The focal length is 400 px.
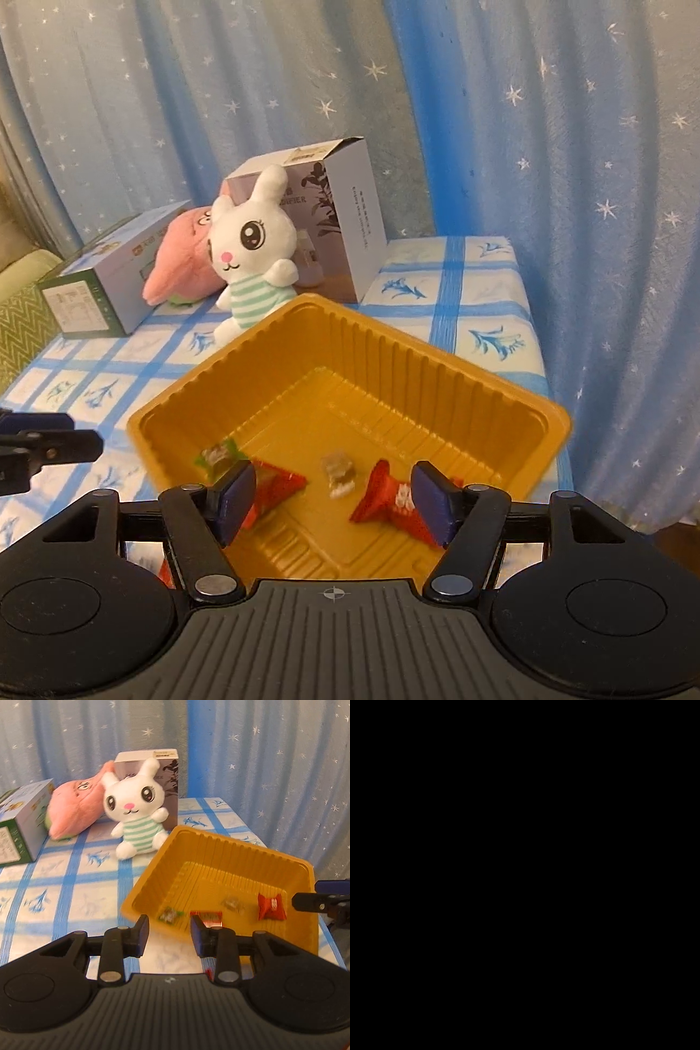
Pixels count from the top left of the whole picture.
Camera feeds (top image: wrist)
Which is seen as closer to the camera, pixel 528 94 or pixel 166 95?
pixel 528 94

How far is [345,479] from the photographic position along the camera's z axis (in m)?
0.291

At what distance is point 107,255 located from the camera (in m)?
0.524

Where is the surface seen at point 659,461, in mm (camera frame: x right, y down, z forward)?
(654, 218, 639)

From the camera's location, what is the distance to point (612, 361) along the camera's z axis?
575 millimetres

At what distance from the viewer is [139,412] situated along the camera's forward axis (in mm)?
309

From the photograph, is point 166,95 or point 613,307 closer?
point 613,307

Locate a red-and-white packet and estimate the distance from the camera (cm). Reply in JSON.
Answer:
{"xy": [278, 482], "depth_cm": 28.1}

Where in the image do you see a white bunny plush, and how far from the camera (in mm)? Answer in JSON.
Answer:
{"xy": [248, 253], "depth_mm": 397}

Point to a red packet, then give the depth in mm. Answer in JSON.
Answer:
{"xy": [386, 493], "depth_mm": 247}

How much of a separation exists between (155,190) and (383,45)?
0.625m

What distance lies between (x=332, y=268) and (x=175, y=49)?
572 millimetres

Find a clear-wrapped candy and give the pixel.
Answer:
(337, 469)

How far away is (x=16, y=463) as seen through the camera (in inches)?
4.89

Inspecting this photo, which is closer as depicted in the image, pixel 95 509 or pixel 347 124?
pixel 95 509

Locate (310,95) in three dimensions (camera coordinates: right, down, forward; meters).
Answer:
(-0.054, -0.376, 0.509)

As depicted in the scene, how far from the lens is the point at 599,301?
54.1cm

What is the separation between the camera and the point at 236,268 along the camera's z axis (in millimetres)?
411

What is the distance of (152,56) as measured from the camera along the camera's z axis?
0.621 meters

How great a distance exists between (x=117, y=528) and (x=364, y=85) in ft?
1.933

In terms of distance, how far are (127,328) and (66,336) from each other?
188mm

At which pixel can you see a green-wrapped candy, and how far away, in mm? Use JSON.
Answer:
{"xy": [218, 456], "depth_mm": 318}

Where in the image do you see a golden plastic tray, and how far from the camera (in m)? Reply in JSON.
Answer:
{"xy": [388, 335], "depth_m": 0.314}
